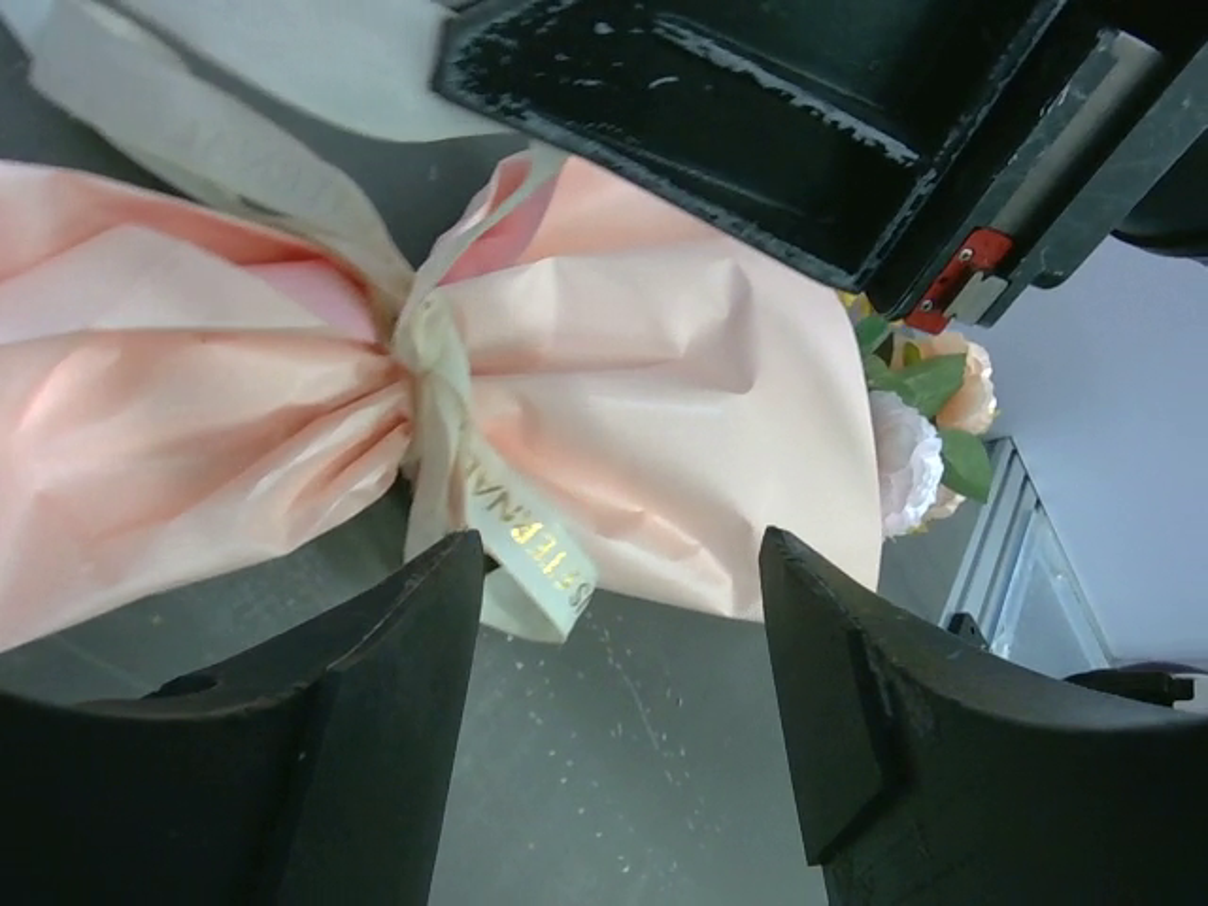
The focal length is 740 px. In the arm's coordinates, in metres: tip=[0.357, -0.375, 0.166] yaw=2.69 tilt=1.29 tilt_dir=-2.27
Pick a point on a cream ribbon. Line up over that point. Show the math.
Cream ribbon: at (116, 76)
Going straight down, the gripper lands at: (348, 612)
Error right in the picture ≈ -0.101 m
Error up in the picture ≈ 0.139 m
Picture right, in the arm's axes = (cos(yaw), sin(yaw)) = (cos(2.69), sin(2.69)) = (-0.900, 0.436)
Picture up, in the arm's axes = (-sin(yaw), cos(yaw)) = (-0.436, -0.900)
Move = error right × picture right + error up × picture up = -0.101 × (-0.900, 0.436) + 0.139 × (-0.436, -0.900) = (0.030, -0.169) m
New position = tip + move = (0.357, -0.375) + (0.030, -0.169) = (0.387, -0.544) m
Distance to move = √(0.030² + (-0.169)²) = 0.172 m
Lined up before moving (within 0.02 m)? 0.172 ≥ 0.02, so no
